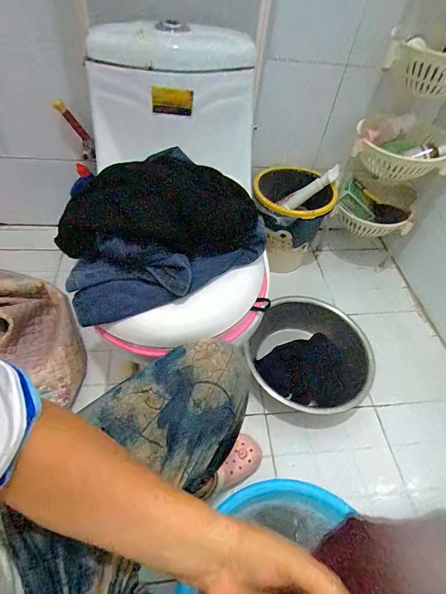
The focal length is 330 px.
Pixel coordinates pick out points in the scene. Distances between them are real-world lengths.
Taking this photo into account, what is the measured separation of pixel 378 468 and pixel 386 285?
654 millimetres

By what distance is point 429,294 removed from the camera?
1.286 metres

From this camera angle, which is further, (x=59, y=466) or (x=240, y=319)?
(x=240, y=319)

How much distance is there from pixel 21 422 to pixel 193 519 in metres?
0.157

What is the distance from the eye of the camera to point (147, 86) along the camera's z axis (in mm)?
696

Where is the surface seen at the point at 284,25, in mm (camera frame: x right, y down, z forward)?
(149, -662, 792)

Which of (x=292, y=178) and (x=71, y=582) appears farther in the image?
(x=292, y=178)

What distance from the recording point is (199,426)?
14.39 inches

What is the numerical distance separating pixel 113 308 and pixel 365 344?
63.5 centimetres

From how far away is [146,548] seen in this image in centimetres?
26.2

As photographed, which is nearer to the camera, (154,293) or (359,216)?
(154,293)

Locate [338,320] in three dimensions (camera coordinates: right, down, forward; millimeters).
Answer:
(324, 67, 913)

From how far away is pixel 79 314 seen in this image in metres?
0.457

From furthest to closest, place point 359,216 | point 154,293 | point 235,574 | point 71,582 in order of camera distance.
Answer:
point 359,216
point 154,293
point 71,582
point 235,574

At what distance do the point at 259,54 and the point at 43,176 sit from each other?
2.555 ft

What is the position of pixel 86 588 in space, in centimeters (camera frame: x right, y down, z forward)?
(-13.8, 29.6, 33.0)

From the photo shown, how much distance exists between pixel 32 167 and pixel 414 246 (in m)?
1.380

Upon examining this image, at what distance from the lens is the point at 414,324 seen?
103.6 centimetres

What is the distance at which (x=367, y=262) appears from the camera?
47.78 inches

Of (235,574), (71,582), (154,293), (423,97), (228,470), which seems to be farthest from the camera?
(423,97)

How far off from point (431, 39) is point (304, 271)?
2.281 feet

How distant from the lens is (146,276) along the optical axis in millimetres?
463

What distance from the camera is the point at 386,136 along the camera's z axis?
0.948 metres
